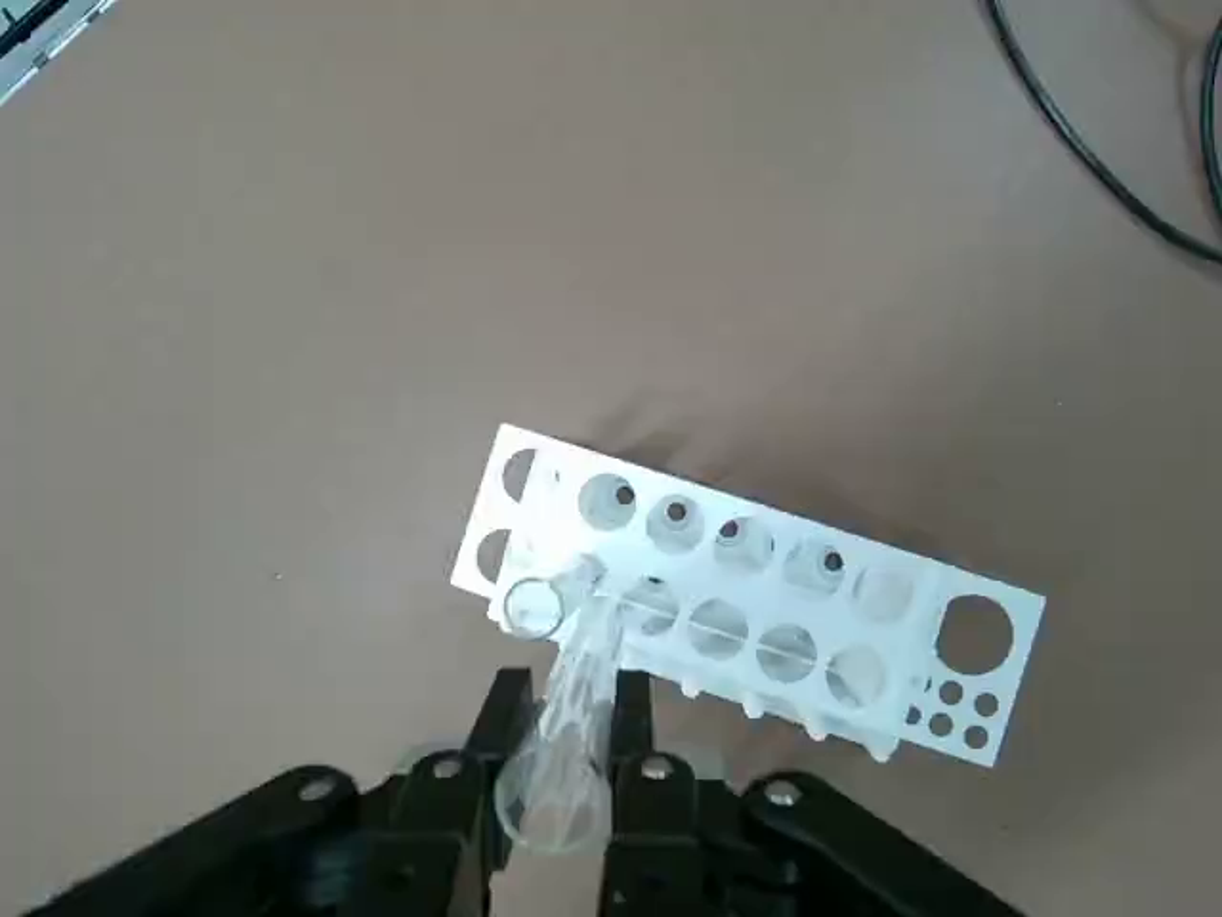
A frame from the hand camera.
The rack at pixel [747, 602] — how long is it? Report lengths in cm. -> It's about 22.3 cm long.
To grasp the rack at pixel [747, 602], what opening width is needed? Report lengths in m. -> I'd estimate 0.078 m.
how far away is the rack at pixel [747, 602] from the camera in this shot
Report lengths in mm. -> The depth is 288 mm.
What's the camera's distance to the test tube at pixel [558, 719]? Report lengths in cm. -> Estimated at 13.3 cm.
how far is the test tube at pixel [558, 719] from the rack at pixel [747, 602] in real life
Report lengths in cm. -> About 16.6 cm, straight-line.
